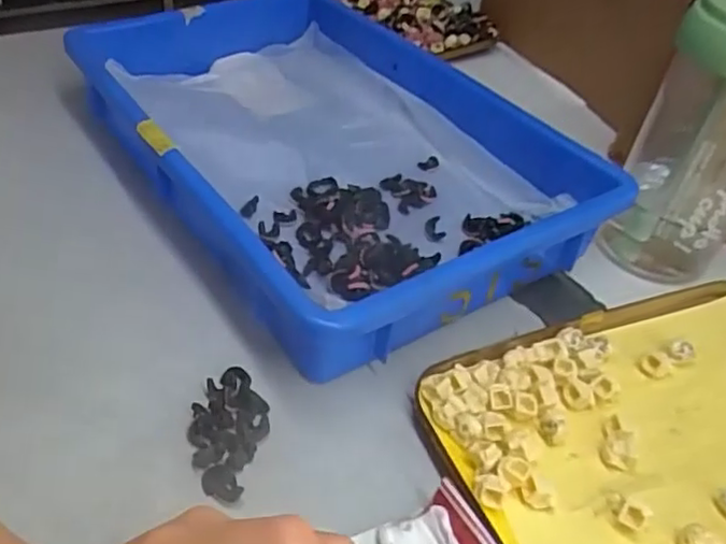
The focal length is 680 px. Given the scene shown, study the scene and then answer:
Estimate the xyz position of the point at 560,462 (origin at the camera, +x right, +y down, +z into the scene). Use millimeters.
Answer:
(95, 94, 359)

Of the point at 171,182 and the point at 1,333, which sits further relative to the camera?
the point at 171,182

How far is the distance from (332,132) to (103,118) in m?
0.17

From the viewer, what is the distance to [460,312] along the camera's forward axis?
16.32 inches

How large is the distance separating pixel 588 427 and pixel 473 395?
0.200ft

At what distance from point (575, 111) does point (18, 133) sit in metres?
0.49

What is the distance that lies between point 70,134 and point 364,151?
23.2 centimetres

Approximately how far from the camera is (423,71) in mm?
541

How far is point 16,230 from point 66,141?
107 mm

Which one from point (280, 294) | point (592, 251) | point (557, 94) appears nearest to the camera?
point (280, 294)

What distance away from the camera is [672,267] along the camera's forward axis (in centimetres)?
47.6

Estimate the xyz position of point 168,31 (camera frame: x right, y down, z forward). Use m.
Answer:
(-0.165, -0.204, 0.552)

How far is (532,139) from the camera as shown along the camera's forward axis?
1.571 ft

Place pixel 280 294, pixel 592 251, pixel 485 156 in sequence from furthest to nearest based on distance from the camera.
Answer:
pixel 485 156, pixel 592 251, pixel 280 294

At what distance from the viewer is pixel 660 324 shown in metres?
0.43

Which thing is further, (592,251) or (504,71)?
(504,71)

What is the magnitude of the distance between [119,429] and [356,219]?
0.21 metres

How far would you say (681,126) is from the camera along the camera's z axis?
18.56 inches

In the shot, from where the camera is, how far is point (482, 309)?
0.43m

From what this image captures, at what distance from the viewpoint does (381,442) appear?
13.81 inches

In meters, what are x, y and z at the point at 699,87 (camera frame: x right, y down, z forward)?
(0.200, -0.113, 0.444)

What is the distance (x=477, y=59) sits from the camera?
70.1 cm

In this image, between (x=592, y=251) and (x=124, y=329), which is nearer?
(x=124, y=329)
